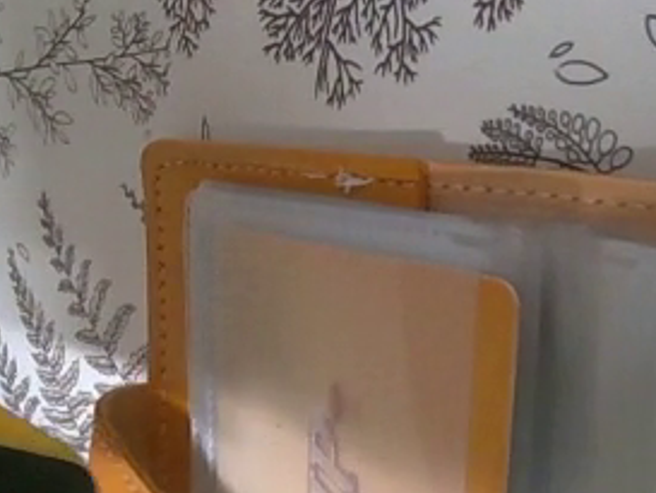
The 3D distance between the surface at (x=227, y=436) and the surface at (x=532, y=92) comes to 6.9 centimeters.
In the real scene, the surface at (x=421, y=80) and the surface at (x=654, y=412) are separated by 5.0 centimeters, point to point.
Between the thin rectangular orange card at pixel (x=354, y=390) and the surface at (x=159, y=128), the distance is 6.0 centimeters.
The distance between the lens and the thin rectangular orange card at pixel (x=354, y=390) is 12.2 centimeters.
